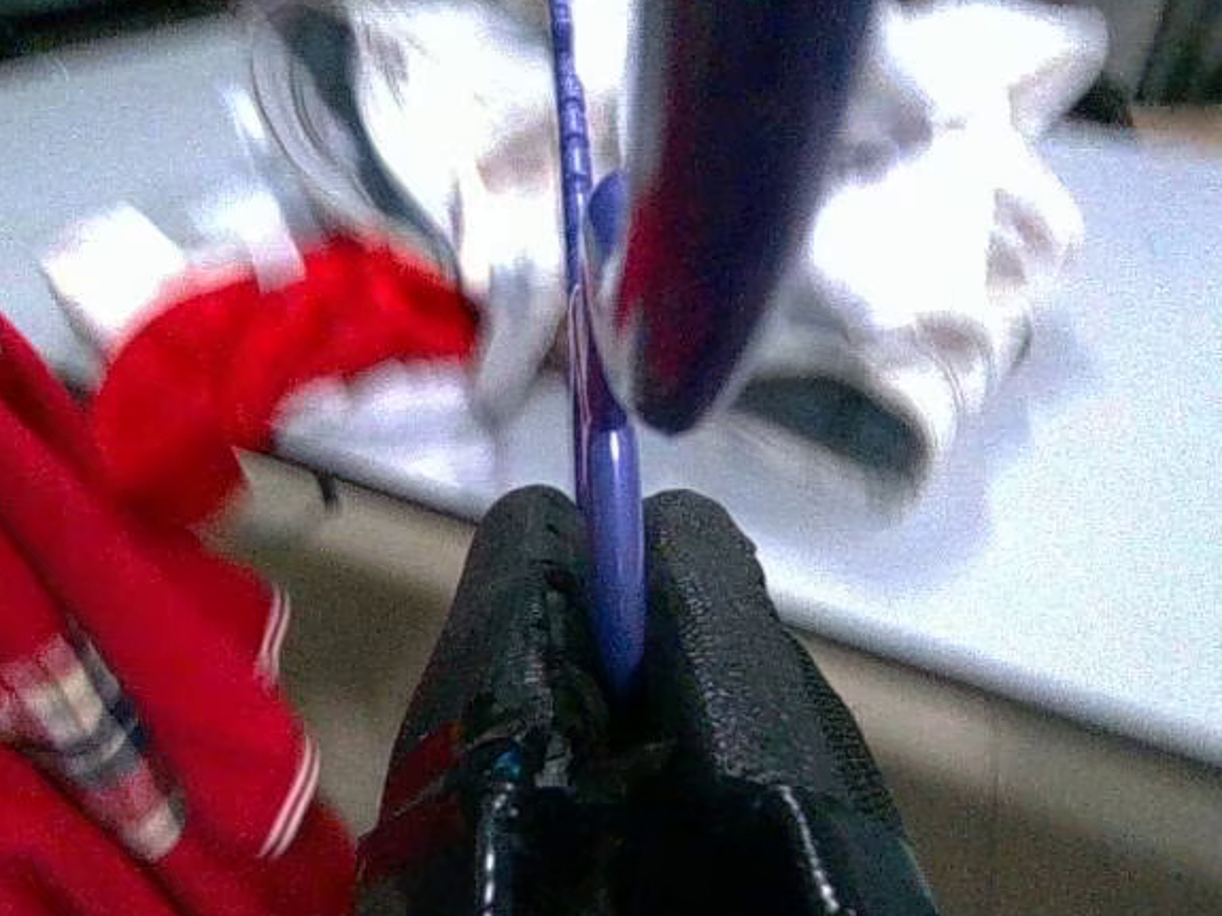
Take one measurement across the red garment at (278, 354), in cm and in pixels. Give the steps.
True span: about 13.2 cm
Opposite edges: (105, 459), (420, 269)
Span in the image = sqrt((420 - 105)^2 + (459 - 269)^2) = 368 px
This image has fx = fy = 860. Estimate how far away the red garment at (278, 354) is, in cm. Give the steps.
Distance = focal length * true span / span in the image = 860 * 13.2 / 368 = 30.8 cm
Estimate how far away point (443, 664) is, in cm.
6.8
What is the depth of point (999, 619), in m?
0.253
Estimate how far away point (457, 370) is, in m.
0.319
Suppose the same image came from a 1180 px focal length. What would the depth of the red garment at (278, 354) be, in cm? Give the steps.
Distance = focal length * true span / span in the image = 1180 * 13.2 / 368 = 42.3 cm
